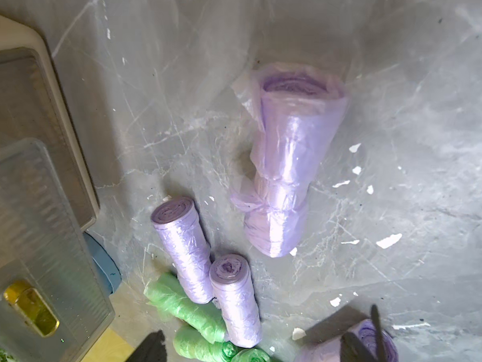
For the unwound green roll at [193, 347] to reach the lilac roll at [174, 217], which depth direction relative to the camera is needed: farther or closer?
Closer

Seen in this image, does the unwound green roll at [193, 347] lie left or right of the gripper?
Left

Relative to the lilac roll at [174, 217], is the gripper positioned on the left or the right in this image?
Right

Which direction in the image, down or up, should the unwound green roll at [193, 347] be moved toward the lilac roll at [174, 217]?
Up

